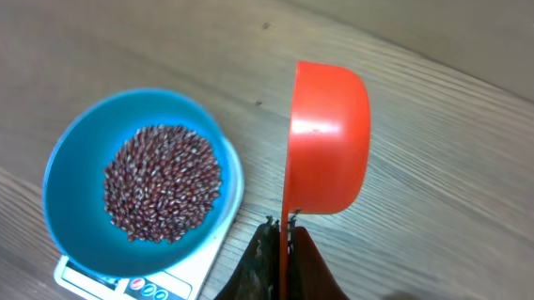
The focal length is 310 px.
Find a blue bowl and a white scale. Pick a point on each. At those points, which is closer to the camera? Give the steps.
Blue bowl: pixel (95, 244), depth ≈ 28.2 cm
White scale: pixel (176, 284), depth ≈ 32.0 cm
Compare the depths: 28.2 < 32.0
Closer: blue bowl
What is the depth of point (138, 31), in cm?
42.4
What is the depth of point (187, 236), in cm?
30.9
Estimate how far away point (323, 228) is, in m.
0.35
